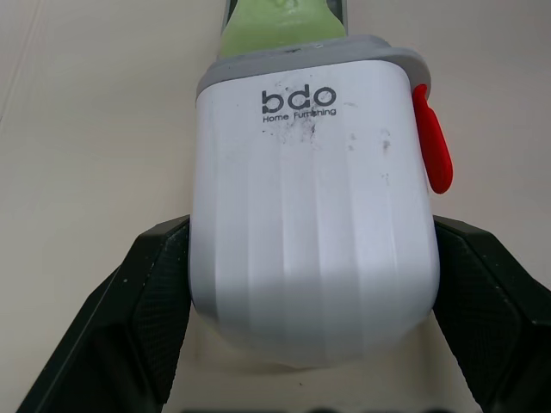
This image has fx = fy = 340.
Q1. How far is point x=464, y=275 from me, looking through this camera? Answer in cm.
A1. 7.1

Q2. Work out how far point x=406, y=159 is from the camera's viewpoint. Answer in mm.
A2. 78

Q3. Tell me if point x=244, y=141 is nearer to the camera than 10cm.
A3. Yes.

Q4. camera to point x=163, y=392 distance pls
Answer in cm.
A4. 6.9

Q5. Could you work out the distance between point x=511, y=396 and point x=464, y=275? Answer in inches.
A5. 0.9

